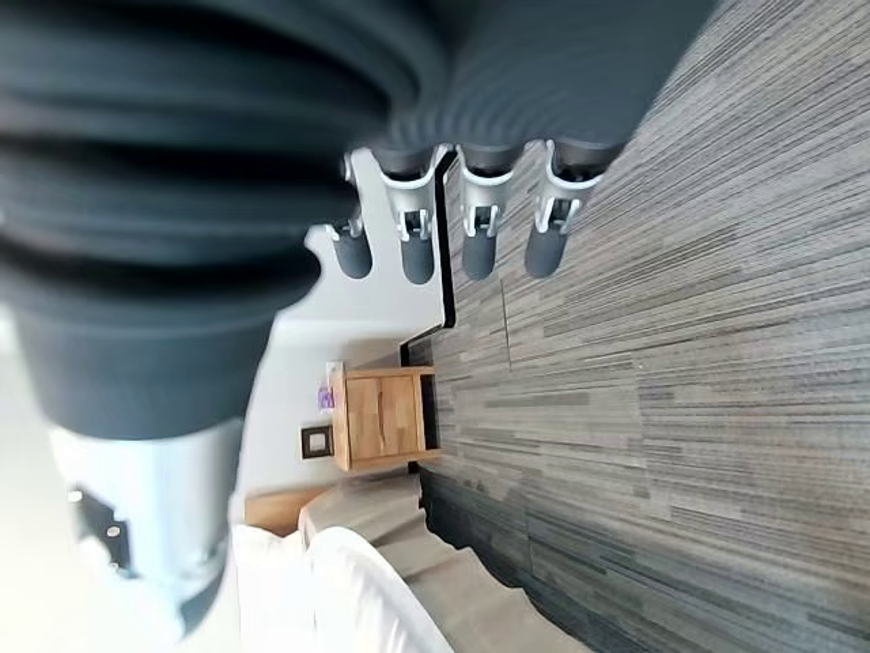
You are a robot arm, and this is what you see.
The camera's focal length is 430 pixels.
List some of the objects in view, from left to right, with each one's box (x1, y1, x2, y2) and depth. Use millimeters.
- bed with white bedding: [234, 476, 590, 653], 917 mm
- dark picture frame: [300, 424, 333, 458], 1771 mm
- small purple object: [318, 386, 334, 409], 1730 mm
- wooden nightstand: [330, 367, 440, 471], 1606 mm

